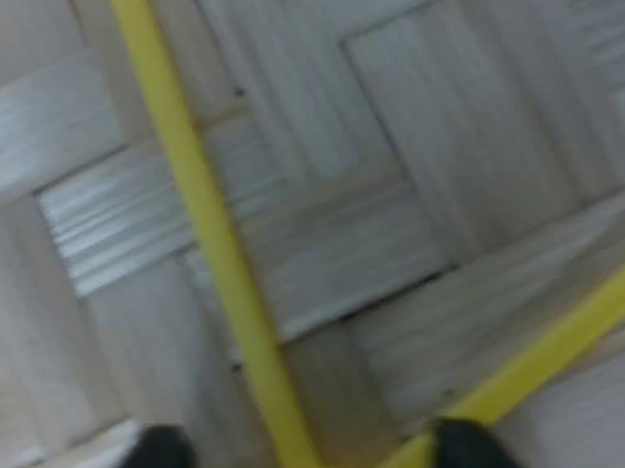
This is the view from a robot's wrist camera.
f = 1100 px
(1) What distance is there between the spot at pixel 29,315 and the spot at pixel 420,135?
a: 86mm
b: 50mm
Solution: b
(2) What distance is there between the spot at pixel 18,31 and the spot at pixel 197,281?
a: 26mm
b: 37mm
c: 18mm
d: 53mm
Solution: b
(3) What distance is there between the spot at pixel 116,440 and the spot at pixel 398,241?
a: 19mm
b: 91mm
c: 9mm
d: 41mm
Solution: d
